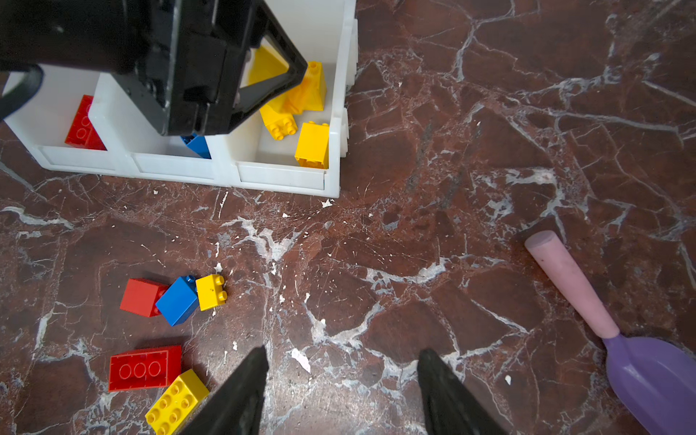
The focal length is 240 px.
how far is the containers located at column 280, row 177 from point column 340, row 300 in real life
(in mm) A rough figure will do. Reply in plain English. It may not be in the frame, in which case answer "not visible". It's about 137 millimeters.
Is point column 129, row 193 further away from the camera than point column 440, row 366? True or false? true
The marble floor located at column 451, row 189 is how far from the camera in mm? A rough figure will do. Reply in plain English. It may not be in the frame, in which case answer "not visible". It's about 273 millimeters away.
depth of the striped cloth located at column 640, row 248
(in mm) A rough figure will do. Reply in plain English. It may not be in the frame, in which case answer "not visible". not visible
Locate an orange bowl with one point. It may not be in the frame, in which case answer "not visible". not visible
Point to a blue brick. It may not be in the frame, in which case answer "not visible". column 197, row 145
